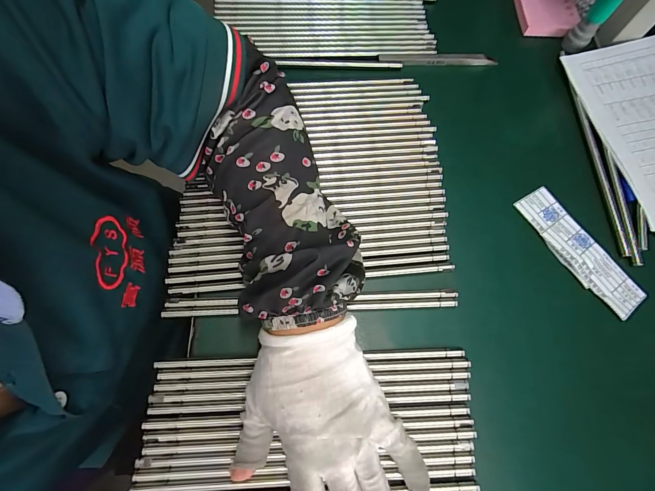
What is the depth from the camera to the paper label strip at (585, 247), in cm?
30.3
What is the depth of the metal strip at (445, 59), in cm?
36.8
